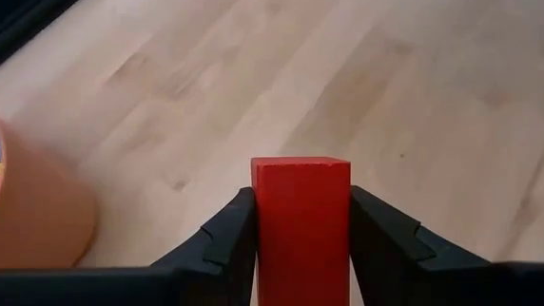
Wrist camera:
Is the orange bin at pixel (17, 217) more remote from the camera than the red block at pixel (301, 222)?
yes
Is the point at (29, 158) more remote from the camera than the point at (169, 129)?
no
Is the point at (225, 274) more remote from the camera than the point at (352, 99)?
no
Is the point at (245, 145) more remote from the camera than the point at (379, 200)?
yes
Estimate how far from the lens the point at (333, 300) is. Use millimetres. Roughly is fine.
94 mm
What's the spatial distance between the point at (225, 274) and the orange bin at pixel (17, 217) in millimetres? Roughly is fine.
154 mm
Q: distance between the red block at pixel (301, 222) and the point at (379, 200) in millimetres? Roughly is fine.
24 mm
